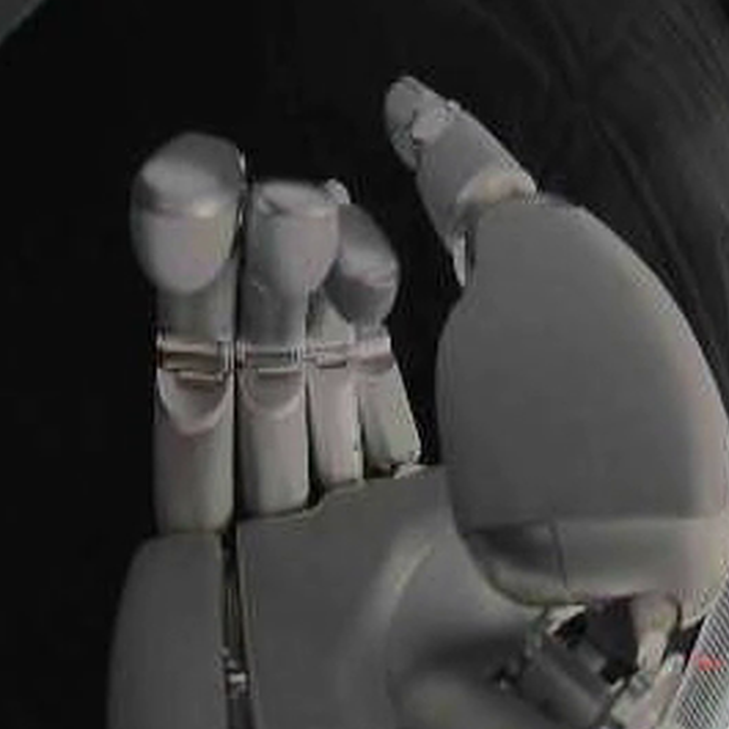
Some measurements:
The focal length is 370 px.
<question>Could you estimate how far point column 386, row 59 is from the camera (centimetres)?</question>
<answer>approx. 61.8 cm</answer>
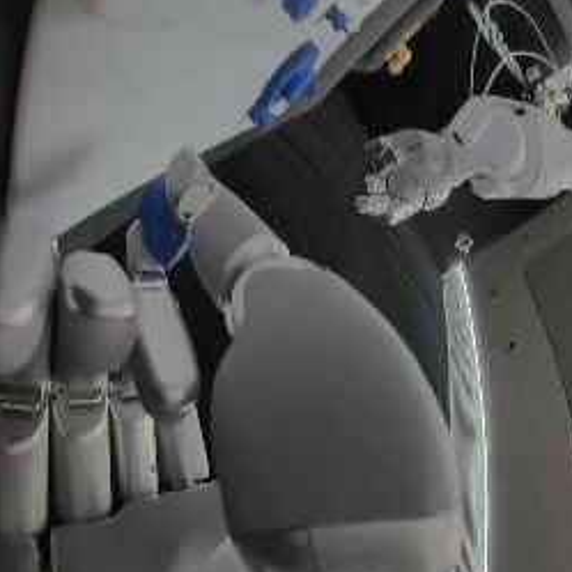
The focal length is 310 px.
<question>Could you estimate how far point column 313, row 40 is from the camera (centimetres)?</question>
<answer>approx. 24.6 cm</answer>
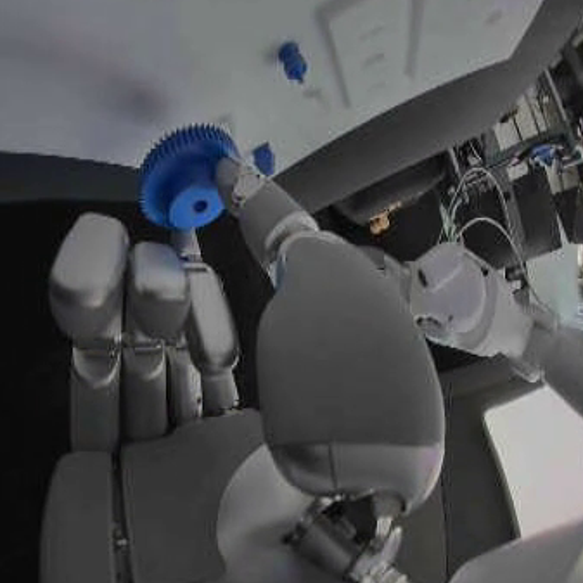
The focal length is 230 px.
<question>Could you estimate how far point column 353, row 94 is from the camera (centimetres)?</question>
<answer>approx. 17.9 cm</answer>
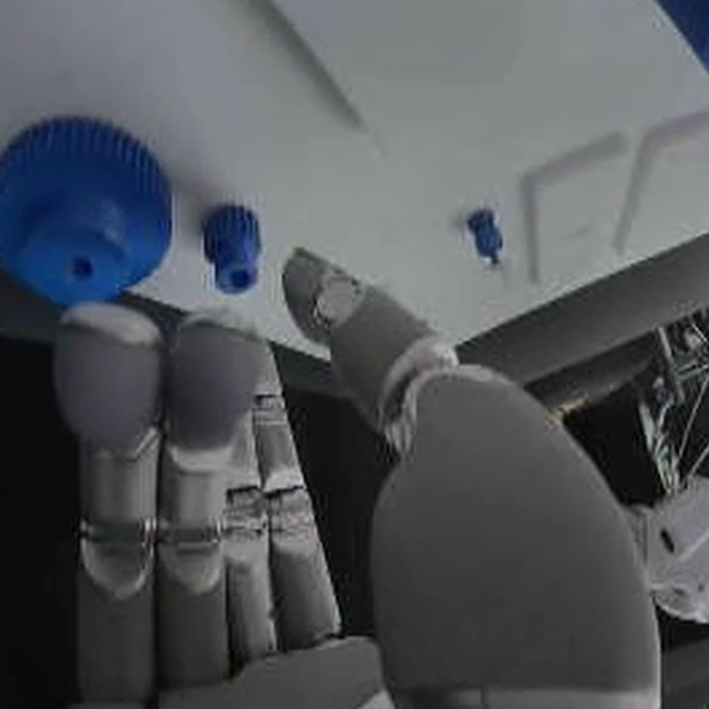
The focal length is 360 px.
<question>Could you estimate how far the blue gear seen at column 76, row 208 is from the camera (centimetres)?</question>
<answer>approx. 7.8 cm</answer>
